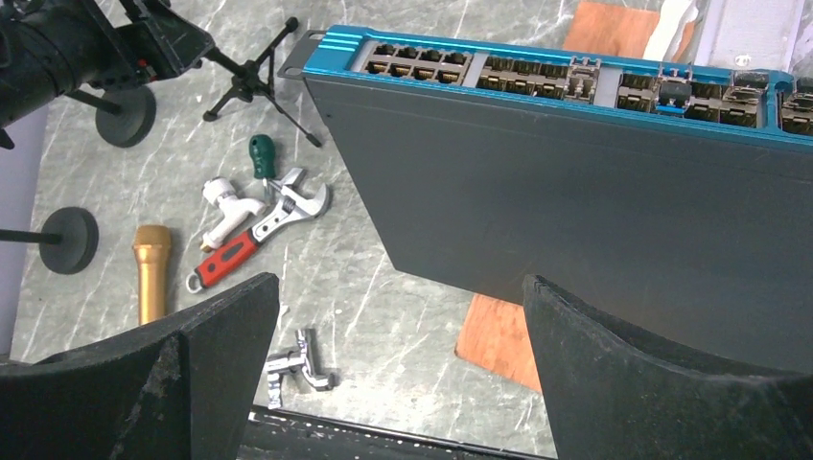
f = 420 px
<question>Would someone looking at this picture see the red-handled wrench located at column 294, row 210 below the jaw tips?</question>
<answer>No.</answer>
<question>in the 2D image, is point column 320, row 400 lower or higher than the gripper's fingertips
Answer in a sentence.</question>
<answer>In the 2D image, point column 320, row 400 appears lower than the gripper's fingertips.</answer>
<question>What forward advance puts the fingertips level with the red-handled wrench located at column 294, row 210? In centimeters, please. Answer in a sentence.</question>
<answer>Only counting the approach direction, the red-handled wrench located at column 294, row 210 is forward of the fingertip plane by 29.1 cm.</answer>
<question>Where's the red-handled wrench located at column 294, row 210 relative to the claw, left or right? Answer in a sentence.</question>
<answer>With the gripper as reference, the red-handled wrench located at column 294, row 210 sits to the left.</answer>
